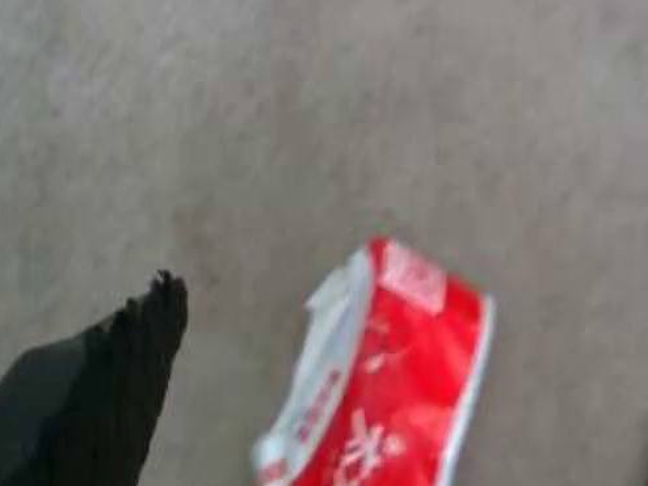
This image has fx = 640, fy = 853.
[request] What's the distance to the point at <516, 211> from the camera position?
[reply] 40.3 centimeters.
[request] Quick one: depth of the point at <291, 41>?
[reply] 45.5 centimeters.
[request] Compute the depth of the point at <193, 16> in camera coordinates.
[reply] 46.5 centimeters.
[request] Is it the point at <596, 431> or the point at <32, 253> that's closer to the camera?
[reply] The point at <596, 431>.
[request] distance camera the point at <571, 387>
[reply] 36.2 centimeters.
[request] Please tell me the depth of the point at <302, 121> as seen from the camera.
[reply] 43.2 centimeters.
